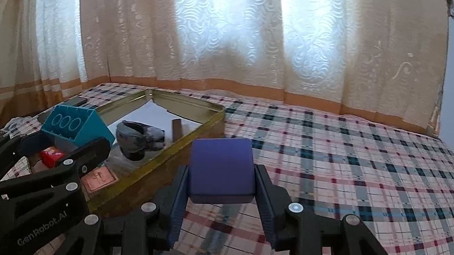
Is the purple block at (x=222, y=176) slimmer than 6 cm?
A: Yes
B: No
A
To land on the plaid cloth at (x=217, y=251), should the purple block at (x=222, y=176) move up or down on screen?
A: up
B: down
B
